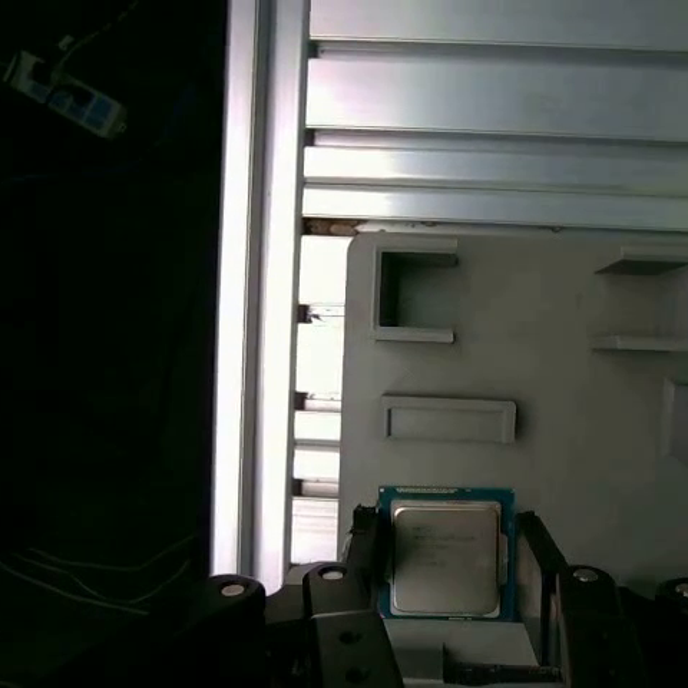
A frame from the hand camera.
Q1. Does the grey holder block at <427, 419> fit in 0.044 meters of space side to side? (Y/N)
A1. Y

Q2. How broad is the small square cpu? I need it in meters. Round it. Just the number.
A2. 0.03

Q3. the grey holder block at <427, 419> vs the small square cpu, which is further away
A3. grey holder block

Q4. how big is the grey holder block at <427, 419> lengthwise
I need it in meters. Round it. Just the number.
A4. 0.06

